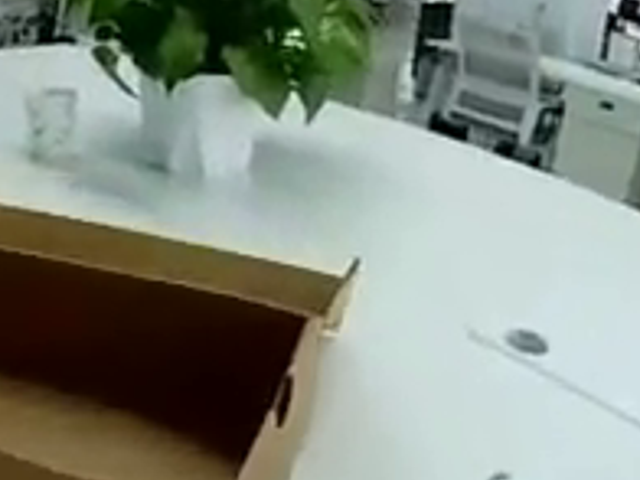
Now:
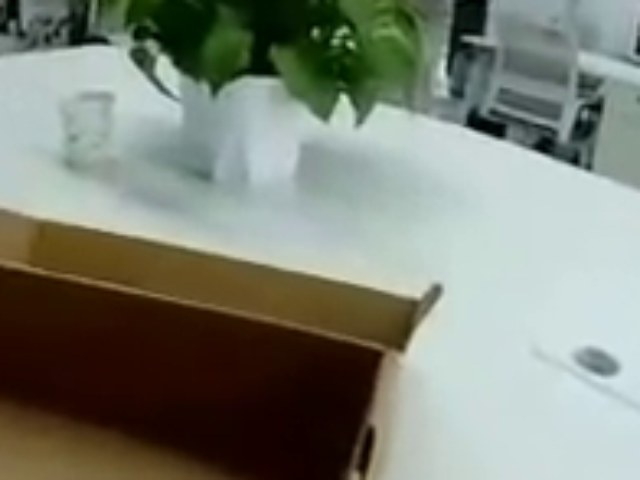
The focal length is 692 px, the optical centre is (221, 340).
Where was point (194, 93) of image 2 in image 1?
[151, 90]
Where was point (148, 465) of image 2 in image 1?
[98, 423]
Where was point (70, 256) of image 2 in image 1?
[28, 236]
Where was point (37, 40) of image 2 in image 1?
[5, 38]
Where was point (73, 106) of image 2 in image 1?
[38, 101]
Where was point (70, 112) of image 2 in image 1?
[35, 108]
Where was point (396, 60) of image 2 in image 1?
[345, 60]
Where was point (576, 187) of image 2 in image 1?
[524, 184]
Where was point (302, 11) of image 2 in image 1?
[255, 13]
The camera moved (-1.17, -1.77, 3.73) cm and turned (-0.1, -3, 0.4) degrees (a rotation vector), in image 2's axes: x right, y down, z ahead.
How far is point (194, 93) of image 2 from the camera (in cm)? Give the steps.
Match in image 1: (151, 90)
Lens distortion: too large to triangulate
Depth ≈ 73.1 cm
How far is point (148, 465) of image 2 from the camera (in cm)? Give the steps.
Match in image 1: (98, 423)
Lens distortion: small
Without the rotation = (98, 423) rotated by (0.1, 3, -0.4) degrees = (136, 422)
Parallax in y = 422 - 465 = -43 px
Pixels from centre = 422 - 340 = 82 px
Depth = (focal length × move down - pixels from centre × move ahead) / parallax = (692 × (-1.77) - 82 × 3.73) / (-43) = (-1224.84 - 305.86) / (-43) = -1530.7 / (-43) = 35.6 cm
